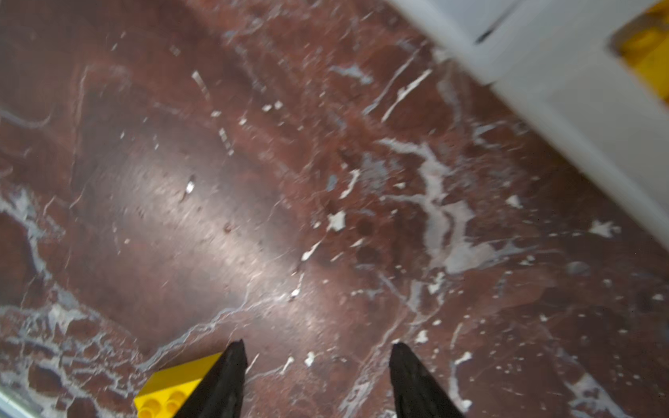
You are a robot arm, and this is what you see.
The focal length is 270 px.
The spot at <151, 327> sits 0.156 meters from the camera.
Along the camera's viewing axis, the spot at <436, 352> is 0.167 meters out.
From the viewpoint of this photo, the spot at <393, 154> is 0.144 meters away.
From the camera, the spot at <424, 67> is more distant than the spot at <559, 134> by 0.023 meters.
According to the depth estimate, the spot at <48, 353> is 0.157 meters from the camera.
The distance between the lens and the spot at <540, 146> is 0.147 meters.
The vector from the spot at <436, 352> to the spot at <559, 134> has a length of 0.124 meters.
